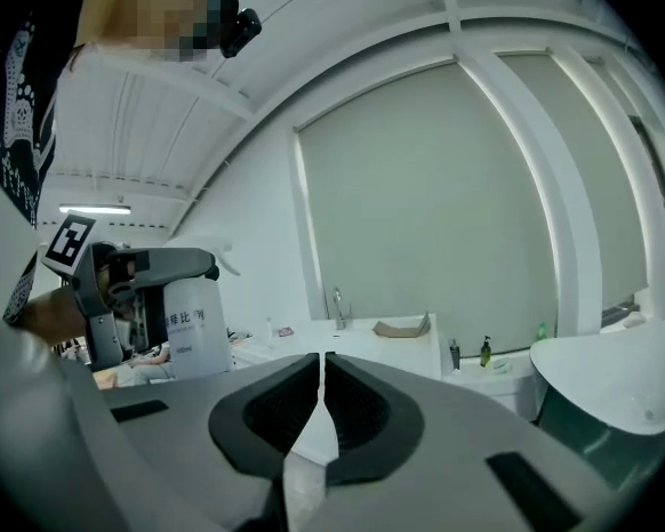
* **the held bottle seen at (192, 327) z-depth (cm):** 12.9
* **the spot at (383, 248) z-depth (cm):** 110.8
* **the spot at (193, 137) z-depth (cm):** 135.7
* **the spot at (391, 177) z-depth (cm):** 104.8
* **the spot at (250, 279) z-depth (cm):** 151.8
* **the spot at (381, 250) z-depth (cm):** 111.5
